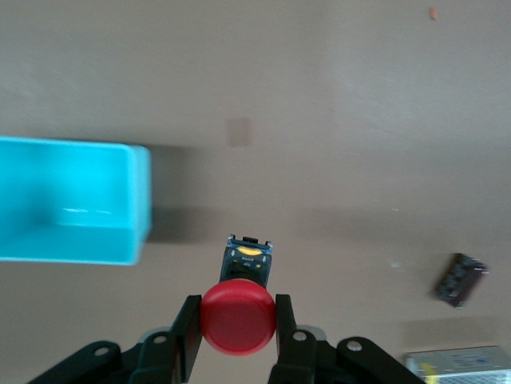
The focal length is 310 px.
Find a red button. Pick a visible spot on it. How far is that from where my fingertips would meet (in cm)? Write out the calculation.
Where the fingertips would meet: at (238, 312), depth: about 16.4 cm
Red button: at (236, 307), depth: about 14.6 cm
Forward = object depth - fingertip depth = 14.6 - 16.4 = -1.8 cm
Right of the fingertips: about 0.0 cm
Down from the fingertips: about -0.9 cm
Distance = sqrt(forward^2 + right^2 + down^2) = sqrt((-1.8)^2 + 0.0^2 + (-0.9)^2) = 2.0 cm
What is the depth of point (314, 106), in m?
0.322
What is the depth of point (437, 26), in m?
0.311
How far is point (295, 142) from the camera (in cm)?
33.0
